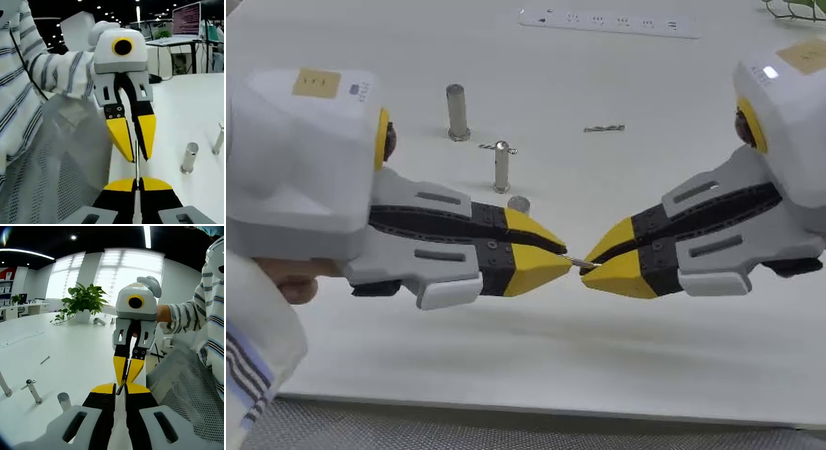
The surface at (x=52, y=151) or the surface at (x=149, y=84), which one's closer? the surface at (x=149, y=84)
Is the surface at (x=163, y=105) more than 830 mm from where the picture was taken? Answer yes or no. no
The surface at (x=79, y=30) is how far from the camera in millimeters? 3614 mm
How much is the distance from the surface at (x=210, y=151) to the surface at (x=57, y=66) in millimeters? 383 mm
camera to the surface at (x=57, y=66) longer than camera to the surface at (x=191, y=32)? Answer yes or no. no
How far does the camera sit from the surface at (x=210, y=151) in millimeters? 179 mm
